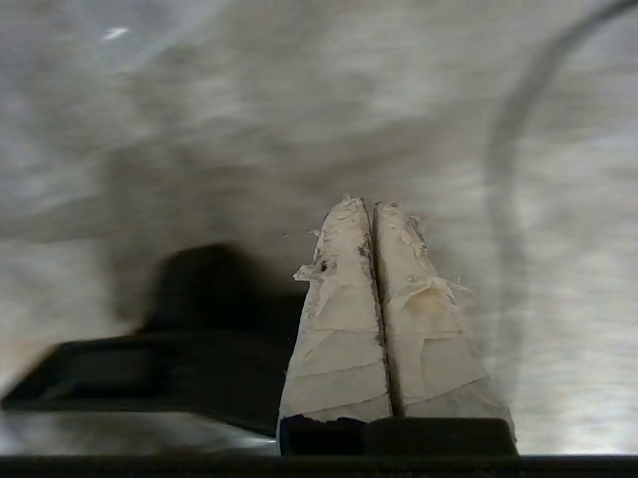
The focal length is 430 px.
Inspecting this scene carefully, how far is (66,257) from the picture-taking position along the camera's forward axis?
636 millimetres

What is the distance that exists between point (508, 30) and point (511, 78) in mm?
39

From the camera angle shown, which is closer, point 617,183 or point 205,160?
point 617,183

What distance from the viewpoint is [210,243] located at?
0.55 metres

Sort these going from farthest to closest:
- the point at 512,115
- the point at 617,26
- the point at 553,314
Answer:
1. the point at 553,314
2. the point at 512,115
3. the point at 617,26

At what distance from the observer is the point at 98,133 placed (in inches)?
19.26

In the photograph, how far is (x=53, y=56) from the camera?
44.3 cm

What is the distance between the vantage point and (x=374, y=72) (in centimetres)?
38.3

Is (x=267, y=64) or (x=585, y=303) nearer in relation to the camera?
(x=267, y=64)

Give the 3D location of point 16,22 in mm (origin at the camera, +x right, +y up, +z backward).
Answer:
(-302, 216, -429)

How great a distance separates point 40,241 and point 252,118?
16.01 inches

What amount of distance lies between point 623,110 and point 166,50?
419 mm

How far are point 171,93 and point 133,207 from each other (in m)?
0.17

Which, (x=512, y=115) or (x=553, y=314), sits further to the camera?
(x=553, y=314)

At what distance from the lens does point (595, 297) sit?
0.48 m

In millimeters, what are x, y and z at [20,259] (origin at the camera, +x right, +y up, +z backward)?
(-461, -32, -663)

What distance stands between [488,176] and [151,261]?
451 mm

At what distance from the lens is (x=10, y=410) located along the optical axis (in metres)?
0.34

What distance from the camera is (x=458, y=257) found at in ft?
1.59

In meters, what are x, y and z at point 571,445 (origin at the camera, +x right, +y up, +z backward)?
(0.412, -0.337, -0.674)

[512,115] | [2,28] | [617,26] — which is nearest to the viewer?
[617,26]

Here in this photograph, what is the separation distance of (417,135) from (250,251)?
0.26 m

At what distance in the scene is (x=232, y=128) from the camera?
0.45 m
